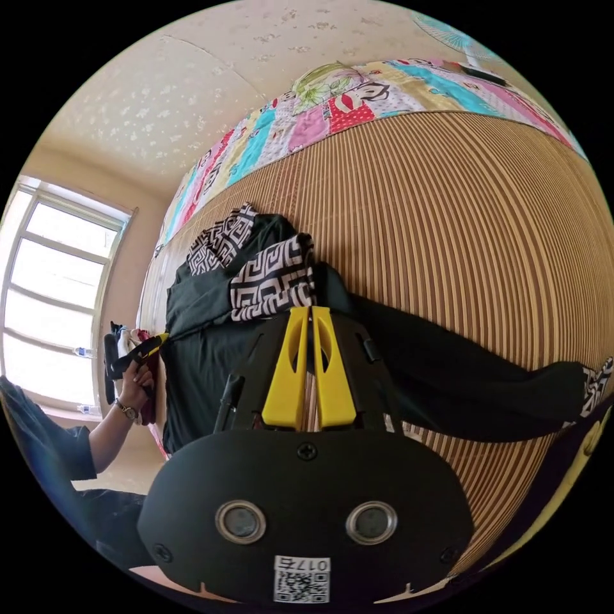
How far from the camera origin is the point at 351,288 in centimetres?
19.8

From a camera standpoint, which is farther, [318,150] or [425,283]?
[318,150]

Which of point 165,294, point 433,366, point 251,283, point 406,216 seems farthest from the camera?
point 165,294

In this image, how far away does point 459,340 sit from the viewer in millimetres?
126

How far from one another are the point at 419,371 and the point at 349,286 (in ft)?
0.38

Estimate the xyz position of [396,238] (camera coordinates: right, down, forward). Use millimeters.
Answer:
(101, -83, 178)

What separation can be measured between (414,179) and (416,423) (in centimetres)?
28.5

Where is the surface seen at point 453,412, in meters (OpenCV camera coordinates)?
(0.132, 0.089, 0.113)

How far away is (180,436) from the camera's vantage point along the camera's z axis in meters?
0.32

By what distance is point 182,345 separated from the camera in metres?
0.36

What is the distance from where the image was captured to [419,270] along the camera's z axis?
0.524 feet

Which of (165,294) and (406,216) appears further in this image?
(165,294)

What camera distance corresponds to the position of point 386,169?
195 millimetres

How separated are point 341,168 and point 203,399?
0.49 meters

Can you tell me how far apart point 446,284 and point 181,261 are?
2.228 ft

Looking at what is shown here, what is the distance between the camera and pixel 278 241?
0.834 feet

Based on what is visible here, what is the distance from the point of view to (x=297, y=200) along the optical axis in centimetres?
27.6

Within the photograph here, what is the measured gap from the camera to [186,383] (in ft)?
1.09

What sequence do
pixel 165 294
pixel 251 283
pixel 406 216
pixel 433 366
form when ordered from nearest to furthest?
pixel 433 366
pixel 406 216
pixel 251 283
pixel 165 294

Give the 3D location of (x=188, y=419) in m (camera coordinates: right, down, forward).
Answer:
(-0.265, 0.240, 0.308)

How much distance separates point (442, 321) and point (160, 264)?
41.94 inches

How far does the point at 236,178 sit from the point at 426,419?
66.9cm

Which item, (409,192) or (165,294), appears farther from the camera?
(165,294)
